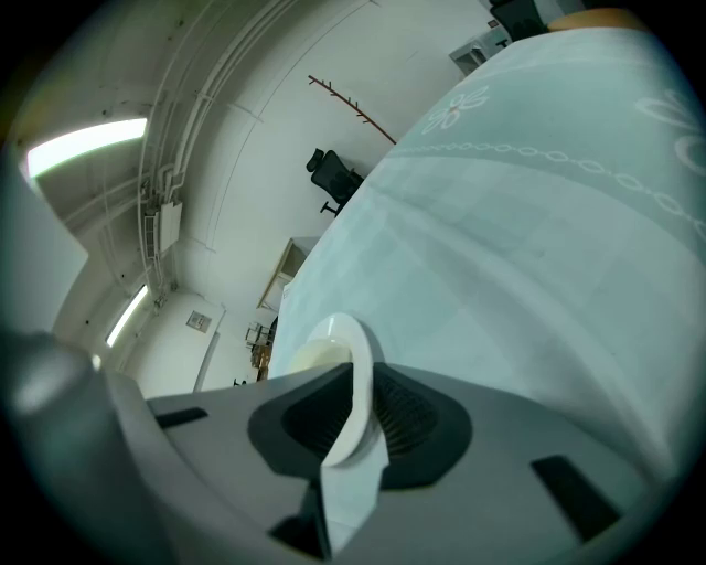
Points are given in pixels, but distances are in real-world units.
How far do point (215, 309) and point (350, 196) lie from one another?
4329 millimetres

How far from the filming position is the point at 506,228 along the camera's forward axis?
8.0 cm

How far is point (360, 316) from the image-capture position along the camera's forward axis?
16.2 centimetres

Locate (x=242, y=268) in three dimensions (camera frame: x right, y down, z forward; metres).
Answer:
(-2.435, -0.306, 3.048)

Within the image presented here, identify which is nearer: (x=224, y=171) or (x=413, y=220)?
(x=413, y=220)

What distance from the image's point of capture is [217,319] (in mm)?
3433

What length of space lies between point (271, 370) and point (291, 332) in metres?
0.12

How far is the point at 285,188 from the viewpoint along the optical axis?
221.3cm

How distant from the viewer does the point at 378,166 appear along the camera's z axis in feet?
1.17

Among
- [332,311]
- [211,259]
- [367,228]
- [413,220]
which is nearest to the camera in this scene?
[413,220]

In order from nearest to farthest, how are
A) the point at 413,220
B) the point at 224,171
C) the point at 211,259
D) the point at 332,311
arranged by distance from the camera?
the point at 413,220 → the point at 332,311 → the point at 224,171 → the point at 211,259

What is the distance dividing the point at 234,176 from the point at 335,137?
5.409 ft

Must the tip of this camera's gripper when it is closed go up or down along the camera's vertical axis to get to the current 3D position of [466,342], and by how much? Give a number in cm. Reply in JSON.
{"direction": "up", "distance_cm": 2.1}

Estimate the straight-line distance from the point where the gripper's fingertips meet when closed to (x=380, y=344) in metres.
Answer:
0.03

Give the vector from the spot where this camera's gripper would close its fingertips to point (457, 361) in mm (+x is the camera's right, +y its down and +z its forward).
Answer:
(60, -11, -30)

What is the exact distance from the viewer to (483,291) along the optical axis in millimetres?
81

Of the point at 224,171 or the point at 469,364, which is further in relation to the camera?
the point at 224,171

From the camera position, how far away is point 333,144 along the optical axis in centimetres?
189.5

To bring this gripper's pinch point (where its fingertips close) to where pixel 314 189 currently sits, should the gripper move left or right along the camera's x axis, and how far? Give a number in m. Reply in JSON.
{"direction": "left", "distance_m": 0.659}

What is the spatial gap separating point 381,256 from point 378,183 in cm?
20.4

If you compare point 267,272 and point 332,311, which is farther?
point 267,272

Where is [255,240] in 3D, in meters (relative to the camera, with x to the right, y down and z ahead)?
(-1.882, -0.791, 2.690)

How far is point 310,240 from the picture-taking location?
2.85 m

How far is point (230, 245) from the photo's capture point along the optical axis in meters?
2.69

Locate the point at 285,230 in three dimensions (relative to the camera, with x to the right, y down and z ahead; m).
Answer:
(-1.270, -0.922, 2.658)

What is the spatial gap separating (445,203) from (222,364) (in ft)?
15.31

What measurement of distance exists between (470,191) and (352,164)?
2.60 metres
